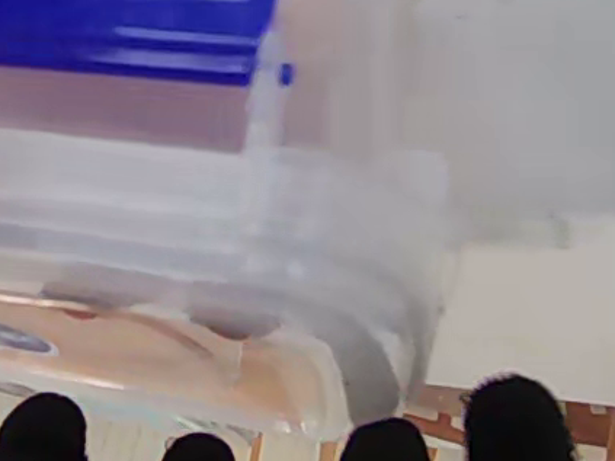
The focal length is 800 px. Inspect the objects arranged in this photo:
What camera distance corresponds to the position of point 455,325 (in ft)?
1.093

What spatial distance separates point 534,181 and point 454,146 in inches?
1.08

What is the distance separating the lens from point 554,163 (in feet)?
0.698

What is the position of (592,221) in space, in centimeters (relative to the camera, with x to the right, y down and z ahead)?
(7.6, -0.2, 23.9)

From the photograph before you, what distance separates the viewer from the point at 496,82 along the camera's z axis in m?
0.183

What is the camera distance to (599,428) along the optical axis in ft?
1.715

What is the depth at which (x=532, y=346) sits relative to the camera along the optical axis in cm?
34.5

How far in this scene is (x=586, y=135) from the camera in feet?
0.650

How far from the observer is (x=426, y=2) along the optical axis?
0.527 ft

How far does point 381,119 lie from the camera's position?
0.198 m

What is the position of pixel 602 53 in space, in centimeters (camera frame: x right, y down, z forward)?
(5.6, -3.5, 17.1)

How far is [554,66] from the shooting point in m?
0.176

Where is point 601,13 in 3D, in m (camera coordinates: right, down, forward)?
(0.052, -0.040, 0.160)
